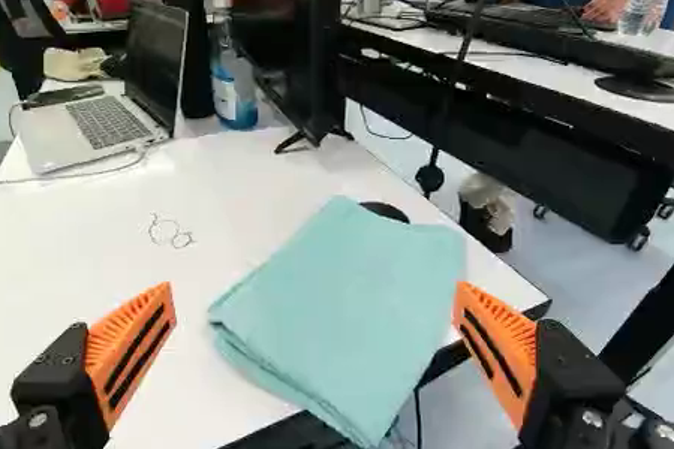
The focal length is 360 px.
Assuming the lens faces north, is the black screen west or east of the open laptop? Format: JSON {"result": "east"}
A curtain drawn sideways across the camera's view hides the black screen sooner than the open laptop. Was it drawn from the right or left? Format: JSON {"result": "right"}
